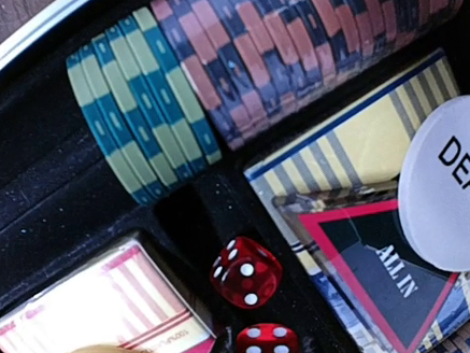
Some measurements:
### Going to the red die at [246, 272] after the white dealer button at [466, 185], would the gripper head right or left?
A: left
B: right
A

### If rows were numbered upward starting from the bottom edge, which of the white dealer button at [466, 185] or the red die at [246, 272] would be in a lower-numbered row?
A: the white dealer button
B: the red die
B

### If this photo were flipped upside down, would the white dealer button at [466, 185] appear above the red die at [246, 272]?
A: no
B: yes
A

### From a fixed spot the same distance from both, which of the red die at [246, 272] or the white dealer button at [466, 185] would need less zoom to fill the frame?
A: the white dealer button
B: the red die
A

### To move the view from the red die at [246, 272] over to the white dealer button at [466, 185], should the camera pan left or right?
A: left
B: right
B

